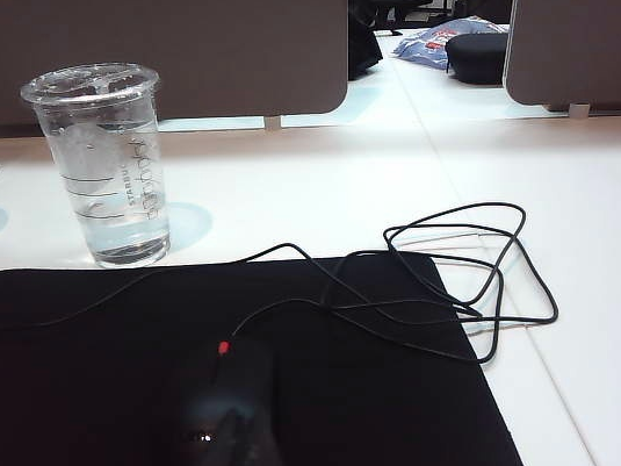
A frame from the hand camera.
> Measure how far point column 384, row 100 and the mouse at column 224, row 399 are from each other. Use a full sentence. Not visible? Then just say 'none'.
The real-world distance between point column 384, row 100 and the mouse at column 224, row 399 is approximately 66.0 centimetres.
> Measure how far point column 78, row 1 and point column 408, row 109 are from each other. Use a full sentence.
The distance of point column 78, row 1 from point column 408, row 109 is about 46.0 centimetres.
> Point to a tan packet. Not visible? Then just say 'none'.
none
